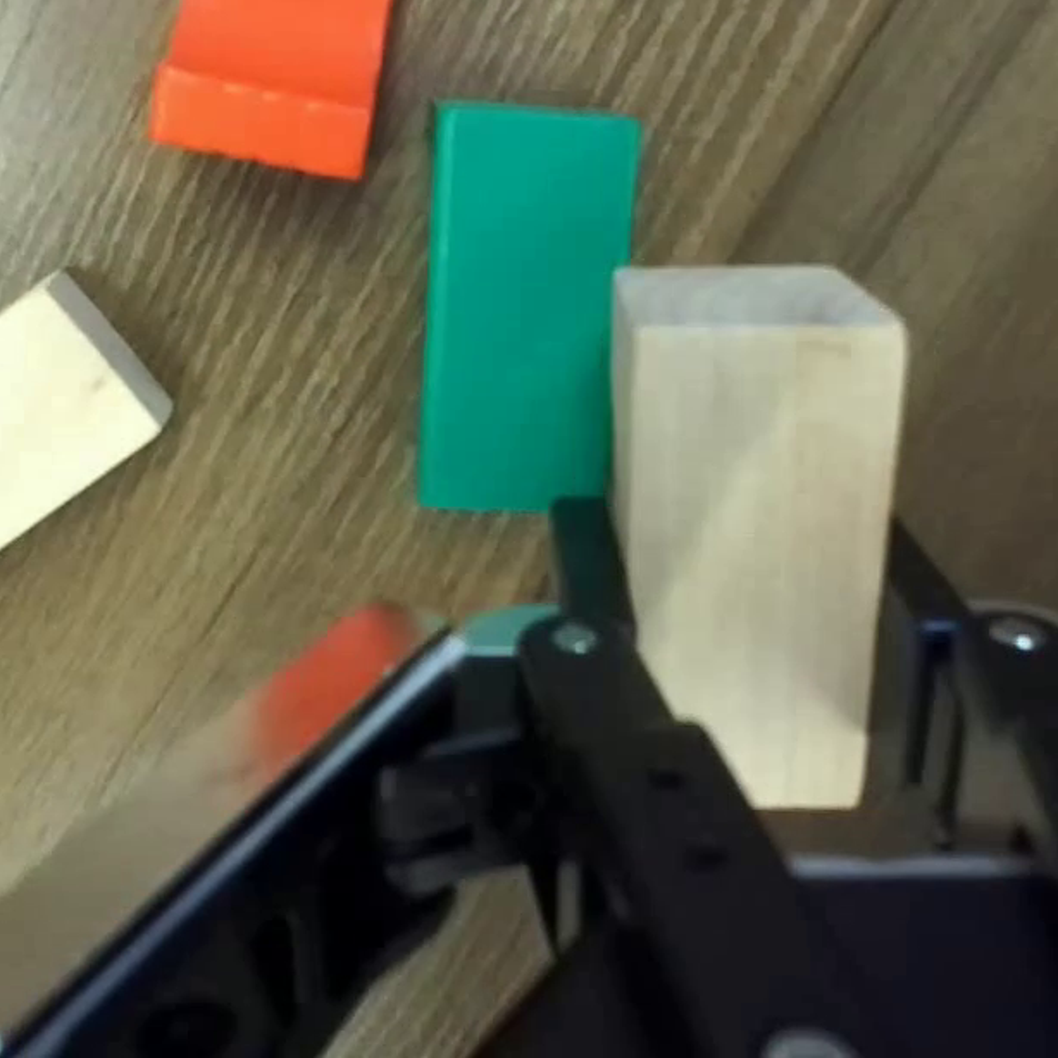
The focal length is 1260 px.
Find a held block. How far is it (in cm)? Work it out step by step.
Position in the image: (760, 488)
Opposite edges: (619, 537), (886, 537)
Size in the image = 886 − 619 = 267 px
Physical size ≈ 3.2 cm
Distance from the camera = focal length × physical size / size in the image = 1260 × 3.2 / 267 = 15.1 cm
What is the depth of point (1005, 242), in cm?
22.1
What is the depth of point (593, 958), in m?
0.087
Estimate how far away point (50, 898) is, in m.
0.090
